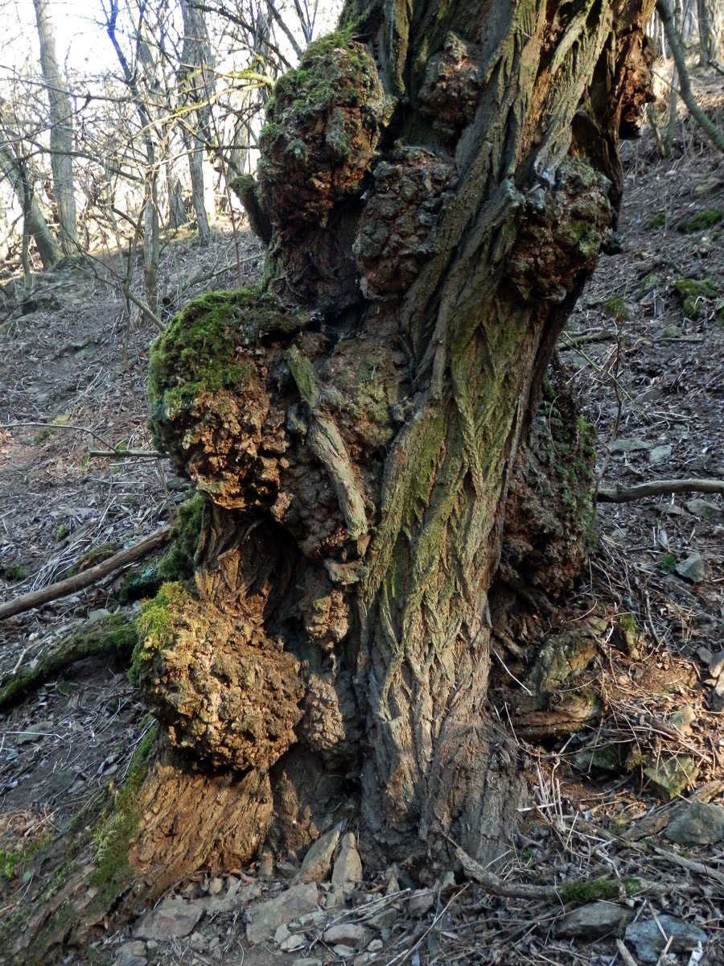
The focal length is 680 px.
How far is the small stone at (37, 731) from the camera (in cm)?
392.8
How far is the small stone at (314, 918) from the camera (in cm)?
258.8
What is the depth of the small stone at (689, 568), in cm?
380.1
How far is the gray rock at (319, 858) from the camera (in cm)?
278.9
